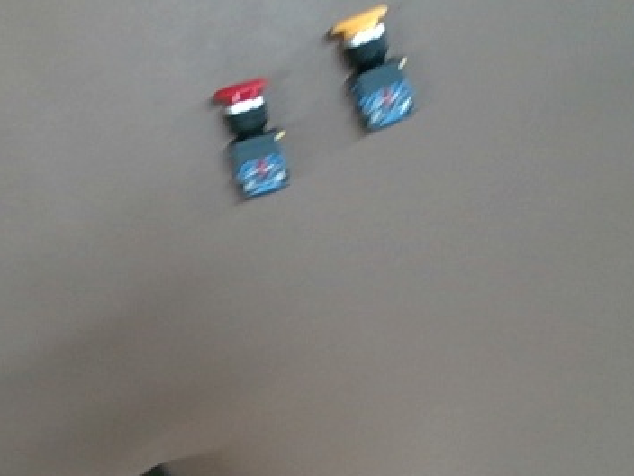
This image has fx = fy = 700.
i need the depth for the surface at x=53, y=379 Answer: 51.6 cm
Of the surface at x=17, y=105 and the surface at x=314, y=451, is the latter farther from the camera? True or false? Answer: True
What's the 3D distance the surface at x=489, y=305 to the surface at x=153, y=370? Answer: 27.1 cm
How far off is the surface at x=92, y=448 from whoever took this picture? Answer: 53.1 cm
